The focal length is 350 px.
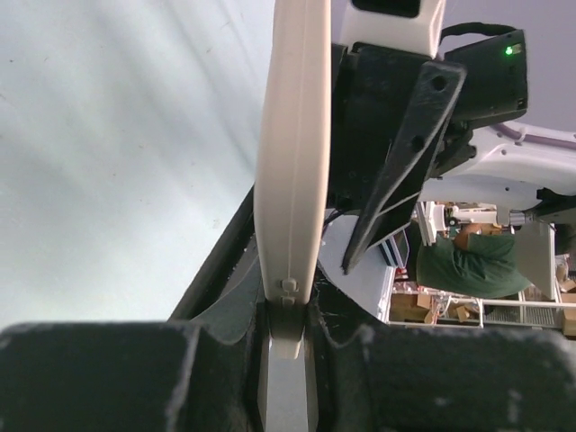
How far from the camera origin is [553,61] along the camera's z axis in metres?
0.594

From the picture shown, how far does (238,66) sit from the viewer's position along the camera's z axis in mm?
461

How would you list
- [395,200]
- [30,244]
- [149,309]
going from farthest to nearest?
[149,309]
[30,244]
[395,200]

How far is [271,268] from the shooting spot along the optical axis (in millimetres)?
84

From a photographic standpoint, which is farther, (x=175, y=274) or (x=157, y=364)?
(x=175, y=274)

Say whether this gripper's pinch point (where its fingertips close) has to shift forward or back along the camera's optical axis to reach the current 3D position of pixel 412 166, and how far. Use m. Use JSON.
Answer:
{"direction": "forward", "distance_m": 0.047}

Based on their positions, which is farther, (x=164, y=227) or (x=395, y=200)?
(x=164, y=227)

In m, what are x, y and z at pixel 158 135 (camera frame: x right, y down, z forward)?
(-0.130, -0.082, 0.344)

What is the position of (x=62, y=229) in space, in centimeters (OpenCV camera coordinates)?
(-17.1, 0.8, 26.1)

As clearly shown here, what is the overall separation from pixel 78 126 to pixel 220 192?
169 mm

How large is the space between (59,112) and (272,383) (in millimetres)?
402

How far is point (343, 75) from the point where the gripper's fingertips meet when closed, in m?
0.136

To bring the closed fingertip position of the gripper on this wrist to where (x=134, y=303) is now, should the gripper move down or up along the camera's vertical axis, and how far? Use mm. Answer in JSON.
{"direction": "down", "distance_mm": 57}

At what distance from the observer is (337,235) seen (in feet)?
2.317

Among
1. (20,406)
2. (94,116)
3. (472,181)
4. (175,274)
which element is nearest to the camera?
(20,406)

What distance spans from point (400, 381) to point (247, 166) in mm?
448

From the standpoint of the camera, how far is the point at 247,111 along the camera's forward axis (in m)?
0.473

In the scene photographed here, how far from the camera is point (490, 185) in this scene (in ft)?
1.418

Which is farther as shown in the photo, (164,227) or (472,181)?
(472,181)

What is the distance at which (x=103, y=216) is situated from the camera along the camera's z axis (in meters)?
0.290

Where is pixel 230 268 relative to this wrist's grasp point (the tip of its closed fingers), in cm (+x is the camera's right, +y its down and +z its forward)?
(-7.1, 4.2, 27.5)

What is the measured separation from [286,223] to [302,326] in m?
0.042

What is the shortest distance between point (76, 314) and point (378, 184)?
242 millimetres

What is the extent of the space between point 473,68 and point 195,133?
27.3cm

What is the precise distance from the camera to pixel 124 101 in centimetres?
31.3

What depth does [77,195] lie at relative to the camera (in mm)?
272

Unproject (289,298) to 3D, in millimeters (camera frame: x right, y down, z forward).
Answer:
(0, 21, 93)
